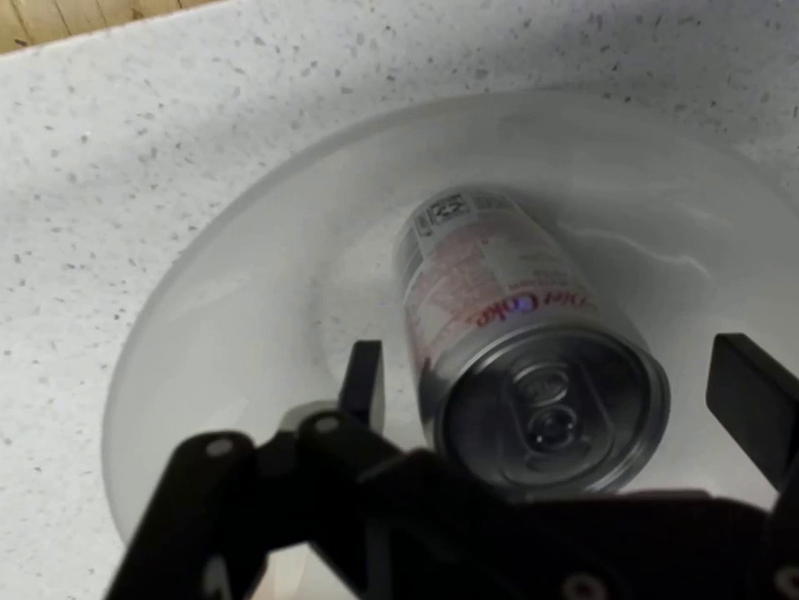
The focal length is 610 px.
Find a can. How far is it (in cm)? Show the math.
Location: (539, 386)
Edges: (425, 436), (587, 283)
Apparent size = √((587 − 425)² + (436 − 283)²) = 223 px
Physical size ≈ 5.1 cm
Distance from the camera = focal length × physical size ÷ apparent size = 610 × 5.1 ÷ 223 = 14.0 cm
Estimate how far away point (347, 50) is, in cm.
19.4
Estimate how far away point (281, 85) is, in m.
0.196
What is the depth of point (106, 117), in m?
0.194
